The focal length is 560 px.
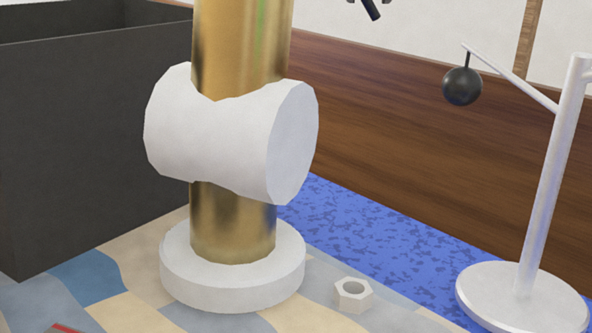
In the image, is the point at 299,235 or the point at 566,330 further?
the point at 299,235

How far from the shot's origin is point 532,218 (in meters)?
0.50

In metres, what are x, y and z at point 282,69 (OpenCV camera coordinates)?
(-0.011, -0.082, 0.472)

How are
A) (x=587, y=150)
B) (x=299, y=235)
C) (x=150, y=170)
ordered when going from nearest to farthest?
(x=299, y=235), (x=150, y=170), (x=587, y=150)

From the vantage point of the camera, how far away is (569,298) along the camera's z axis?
531 millimetres

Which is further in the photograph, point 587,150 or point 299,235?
point 587,150

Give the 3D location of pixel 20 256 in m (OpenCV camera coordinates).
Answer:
(-0.254, 0.083, 0.521)

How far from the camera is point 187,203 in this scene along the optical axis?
69.2 centimetres

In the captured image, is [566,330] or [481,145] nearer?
[566,330]

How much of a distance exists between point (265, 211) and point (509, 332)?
236 millimetres

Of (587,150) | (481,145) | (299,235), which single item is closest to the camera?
(299,235)

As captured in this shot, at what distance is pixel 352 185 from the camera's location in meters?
1.08

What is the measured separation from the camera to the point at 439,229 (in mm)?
958

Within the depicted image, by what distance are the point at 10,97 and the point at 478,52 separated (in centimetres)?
42.0

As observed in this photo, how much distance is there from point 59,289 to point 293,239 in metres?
0.22

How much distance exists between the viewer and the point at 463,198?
2.986 ft

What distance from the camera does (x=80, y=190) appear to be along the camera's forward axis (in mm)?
556

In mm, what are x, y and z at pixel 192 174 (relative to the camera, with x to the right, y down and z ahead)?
(-89, 7, 483)

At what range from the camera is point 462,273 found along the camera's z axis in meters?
0.56

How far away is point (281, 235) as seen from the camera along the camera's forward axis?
1.859 ft

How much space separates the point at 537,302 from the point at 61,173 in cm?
46.1

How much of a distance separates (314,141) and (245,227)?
10.3 centimetres

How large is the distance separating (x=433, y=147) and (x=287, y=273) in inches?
19.44
